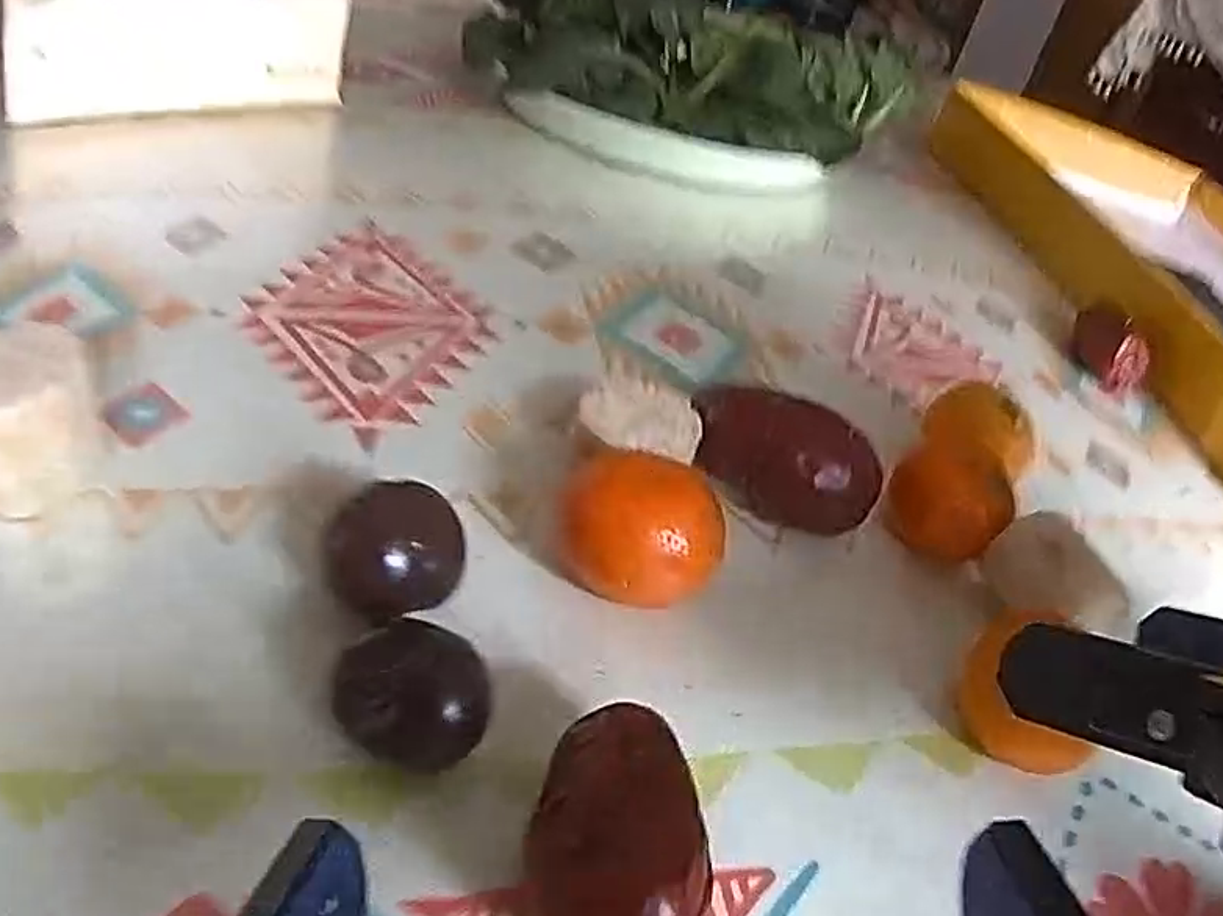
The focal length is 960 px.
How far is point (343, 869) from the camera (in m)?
0.100
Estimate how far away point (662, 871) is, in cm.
13.6
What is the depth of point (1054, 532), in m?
0.221
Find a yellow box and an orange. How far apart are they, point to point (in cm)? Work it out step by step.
Yellow box: at (1028, 160), depth ≈ 41.8 cm
Orange: at (646, 533), depth ≈ 18.8 cm
Gap in the image plane ≈ 26.8 cm
Depth gap = 41.8 − 18.8 = 23.0 cm
Total distance = √(gap in the image plane² + depth gap²) = √(26.8² + 23.0²) = 35.3 cm
